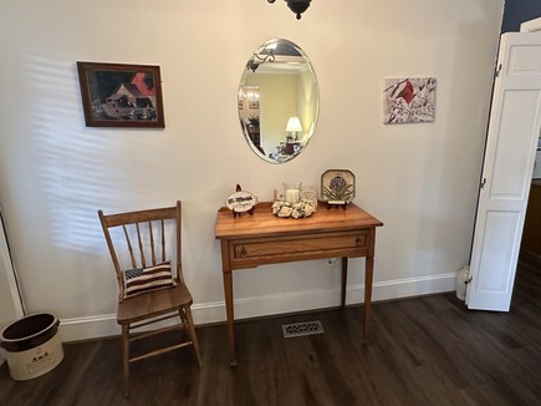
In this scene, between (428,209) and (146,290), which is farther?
(428,209)

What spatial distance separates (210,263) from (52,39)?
1715 mm

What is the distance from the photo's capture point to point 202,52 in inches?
83.9

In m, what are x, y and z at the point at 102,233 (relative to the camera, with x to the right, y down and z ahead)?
(-1.13, 0.21, 2.34)

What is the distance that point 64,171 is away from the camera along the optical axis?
222 centimetres

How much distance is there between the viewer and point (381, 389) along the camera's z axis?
73.6 inches

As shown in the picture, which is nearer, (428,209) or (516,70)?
(516,70)

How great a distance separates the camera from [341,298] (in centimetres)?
264

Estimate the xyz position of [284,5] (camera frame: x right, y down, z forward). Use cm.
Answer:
(11, -132, 211)

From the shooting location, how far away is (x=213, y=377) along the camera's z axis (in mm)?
2050

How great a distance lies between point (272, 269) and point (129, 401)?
1.18m

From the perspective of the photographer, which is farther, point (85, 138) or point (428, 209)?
point (428, 209)

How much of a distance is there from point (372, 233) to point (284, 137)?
0.92 metres

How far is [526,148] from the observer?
2.21 m

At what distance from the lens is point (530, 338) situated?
217cm

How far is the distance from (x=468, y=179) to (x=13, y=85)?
10.9 feet

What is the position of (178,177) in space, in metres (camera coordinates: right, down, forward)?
(-0.62, -0.18, 2.30)

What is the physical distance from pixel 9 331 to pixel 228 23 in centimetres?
241

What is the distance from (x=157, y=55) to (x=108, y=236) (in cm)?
118

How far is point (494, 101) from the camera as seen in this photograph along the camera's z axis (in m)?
2.21

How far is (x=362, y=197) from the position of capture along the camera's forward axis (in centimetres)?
250
